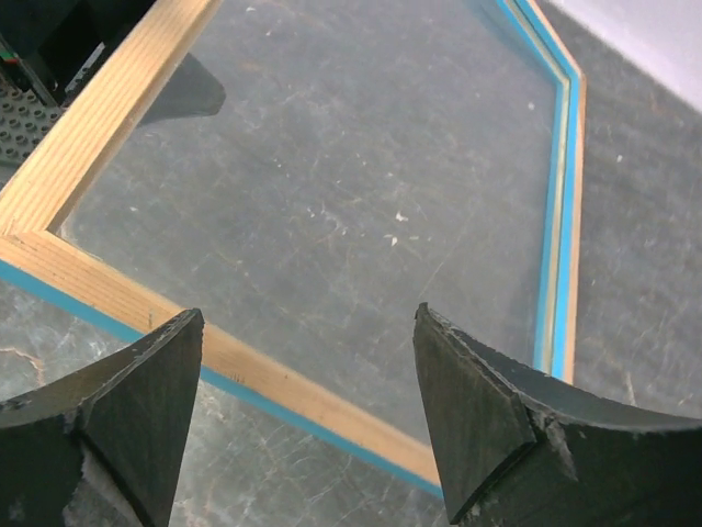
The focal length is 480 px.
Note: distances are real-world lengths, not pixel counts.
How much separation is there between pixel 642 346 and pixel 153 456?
39.0 centimetres

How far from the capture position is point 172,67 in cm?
18.3

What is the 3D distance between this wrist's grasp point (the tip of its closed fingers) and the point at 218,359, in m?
0.038

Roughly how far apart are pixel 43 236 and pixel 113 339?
0.224m

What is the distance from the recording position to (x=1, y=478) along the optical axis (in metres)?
0.050

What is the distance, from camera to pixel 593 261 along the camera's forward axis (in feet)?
1.358

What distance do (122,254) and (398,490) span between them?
24.2 centimetres

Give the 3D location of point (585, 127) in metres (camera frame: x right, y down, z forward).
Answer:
(0.232, -0.135, 0.490)

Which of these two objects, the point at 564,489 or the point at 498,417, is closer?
the point at 564,489

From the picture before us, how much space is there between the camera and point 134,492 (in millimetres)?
87

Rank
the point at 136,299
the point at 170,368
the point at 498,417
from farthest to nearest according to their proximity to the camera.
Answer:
1. the point at 136,299
2. the point at 170,368
3. the point at 498,417

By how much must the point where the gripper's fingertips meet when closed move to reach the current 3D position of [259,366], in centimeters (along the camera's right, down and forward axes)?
(-2.0, 2.1, 2.5)

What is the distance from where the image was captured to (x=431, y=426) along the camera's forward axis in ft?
0.418

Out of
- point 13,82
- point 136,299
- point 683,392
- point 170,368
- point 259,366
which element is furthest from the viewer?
point 683,392

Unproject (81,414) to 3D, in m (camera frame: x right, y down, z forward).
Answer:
(-0.040, 0.023, 0.068)

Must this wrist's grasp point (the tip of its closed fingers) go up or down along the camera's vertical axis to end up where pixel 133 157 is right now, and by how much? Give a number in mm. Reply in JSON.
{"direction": "up", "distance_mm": 56}

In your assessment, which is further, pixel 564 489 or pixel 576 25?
pixel 576 25

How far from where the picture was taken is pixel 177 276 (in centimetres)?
17.0

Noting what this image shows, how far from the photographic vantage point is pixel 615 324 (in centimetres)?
38.8

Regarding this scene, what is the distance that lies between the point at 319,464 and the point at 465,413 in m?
0.239

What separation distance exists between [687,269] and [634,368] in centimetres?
11.3

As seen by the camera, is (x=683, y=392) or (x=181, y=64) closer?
(x=181, y=64)

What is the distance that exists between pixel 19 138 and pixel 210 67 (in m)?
0.304

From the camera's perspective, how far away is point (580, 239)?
42.4cm

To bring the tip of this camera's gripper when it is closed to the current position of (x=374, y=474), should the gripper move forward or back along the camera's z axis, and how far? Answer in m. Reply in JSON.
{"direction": "forward", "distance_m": 0.165}

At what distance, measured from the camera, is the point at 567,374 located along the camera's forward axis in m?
0.342

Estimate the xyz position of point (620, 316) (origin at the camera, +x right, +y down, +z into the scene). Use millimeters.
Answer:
(212, 42, 392)
